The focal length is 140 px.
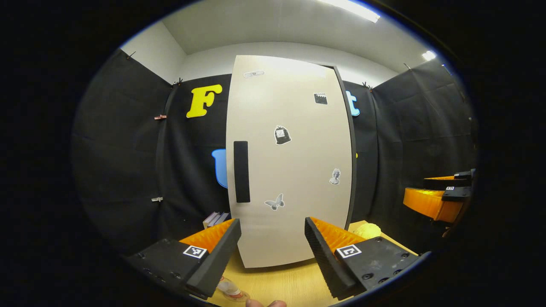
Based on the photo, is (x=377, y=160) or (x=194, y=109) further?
(x=377, y=160)

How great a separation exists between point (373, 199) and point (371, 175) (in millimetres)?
267

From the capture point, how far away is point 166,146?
83.0cm

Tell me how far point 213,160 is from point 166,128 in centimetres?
53.1

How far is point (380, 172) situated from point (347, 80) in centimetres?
117.4

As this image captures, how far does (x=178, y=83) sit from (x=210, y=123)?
660 millimetres

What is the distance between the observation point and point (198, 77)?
3.030 feet

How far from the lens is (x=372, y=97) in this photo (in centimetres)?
104.7

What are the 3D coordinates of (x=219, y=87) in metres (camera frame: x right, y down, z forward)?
(-0.418, -0.615, 0.904)

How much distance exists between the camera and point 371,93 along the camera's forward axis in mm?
1055

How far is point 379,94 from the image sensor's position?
1.021 meters

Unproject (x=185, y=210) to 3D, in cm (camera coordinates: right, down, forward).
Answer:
(-68.2, 49.3, 83.6)

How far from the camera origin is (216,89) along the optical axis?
90.1 centimetres

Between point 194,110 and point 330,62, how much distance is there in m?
1.376

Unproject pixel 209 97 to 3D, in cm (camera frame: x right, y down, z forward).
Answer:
(-48.2, -50.9, 89.1)

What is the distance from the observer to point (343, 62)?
1.106 m

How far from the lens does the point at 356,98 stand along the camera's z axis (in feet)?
3.674

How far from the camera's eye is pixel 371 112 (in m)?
1.047

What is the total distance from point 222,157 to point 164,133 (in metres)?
0.566

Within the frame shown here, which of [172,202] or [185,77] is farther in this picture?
[185,77]

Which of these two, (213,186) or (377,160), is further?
(377,160)
